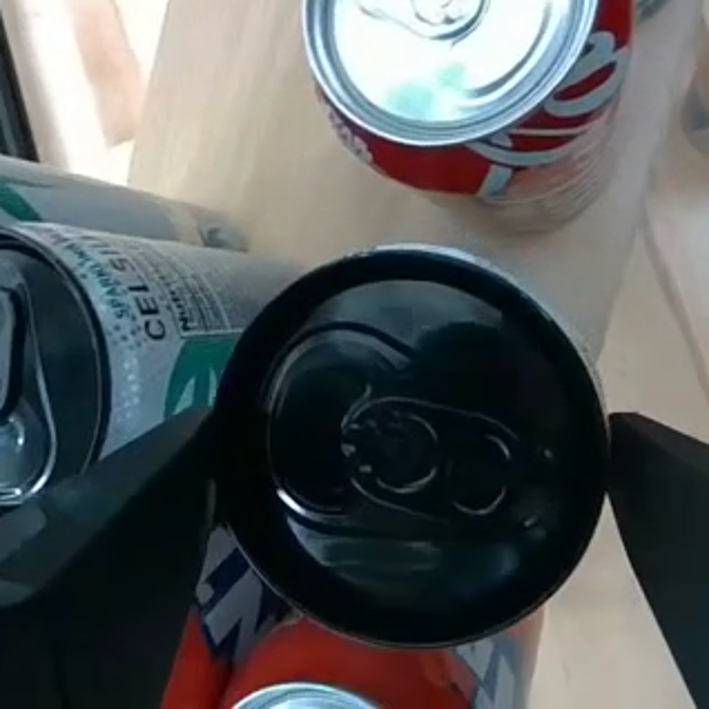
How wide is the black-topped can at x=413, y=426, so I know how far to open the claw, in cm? Probably around 5.5 centimeters.
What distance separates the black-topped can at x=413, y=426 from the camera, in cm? It's 10.0 centimeters away.
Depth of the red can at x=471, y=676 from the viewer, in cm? The red can at x=471, y=676 sits about 15.2 centimeters away.
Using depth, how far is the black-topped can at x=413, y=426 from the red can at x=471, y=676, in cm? I get 8.2 centimeters.
